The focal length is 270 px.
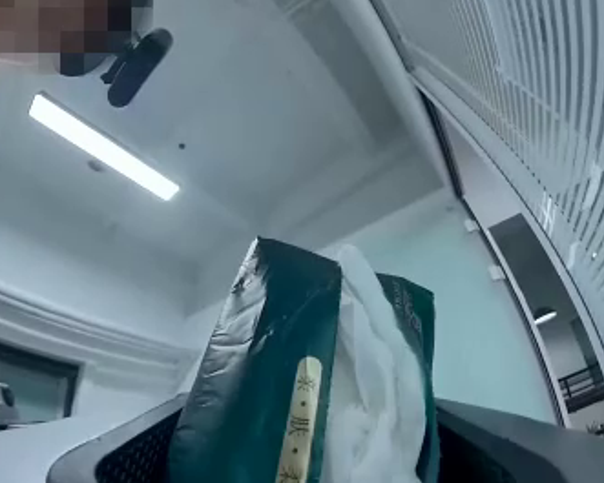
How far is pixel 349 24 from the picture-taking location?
166.7cm

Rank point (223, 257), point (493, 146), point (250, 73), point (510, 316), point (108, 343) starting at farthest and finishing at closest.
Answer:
point (223, 257) > point (108, 343) > point (250, 73) > point (510, 316) > point (493, 146)

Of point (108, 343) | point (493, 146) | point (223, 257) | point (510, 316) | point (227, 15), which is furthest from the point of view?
point (223, 257)

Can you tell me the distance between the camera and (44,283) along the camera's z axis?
1.97m

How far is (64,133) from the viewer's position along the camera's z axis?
1.45 m

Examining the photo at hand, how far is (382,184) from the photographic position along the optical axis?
2331 millimetres

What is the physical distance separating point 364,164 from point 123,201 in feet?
8.02

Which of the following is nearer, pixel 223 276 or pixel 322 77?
pixel 322 77

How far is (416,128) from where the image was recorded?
175.5cm

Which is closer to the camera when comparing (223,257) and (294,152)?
(294,152)

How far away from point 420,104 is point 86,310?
3106 millimetres

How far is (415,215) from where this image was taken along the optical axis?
1799 mm

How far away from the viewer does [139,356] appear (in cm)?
254.4

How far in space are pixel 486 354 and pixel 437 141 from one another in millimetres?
1123

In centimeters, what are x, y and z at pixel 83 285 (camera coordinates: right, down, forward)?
(-216.7, 39.6, 228.3)

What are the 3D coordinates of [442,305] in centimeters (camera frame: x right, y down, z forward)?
(79.1, 35.0, 142.4)

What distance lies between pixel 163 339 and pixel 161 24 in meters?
2.68

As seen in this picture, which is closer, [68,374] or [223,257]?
[68,374]

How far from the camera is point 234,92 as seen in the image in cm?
204.0

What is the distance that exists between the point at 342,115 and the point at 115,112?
6.203ft

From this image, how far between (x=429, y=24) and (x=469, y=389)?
4.934 feet

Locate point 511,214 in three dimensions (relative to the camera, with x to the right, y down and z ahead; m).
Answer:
(1.348, -0.198, 1.535)

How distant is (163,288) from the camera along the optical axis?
3045mm
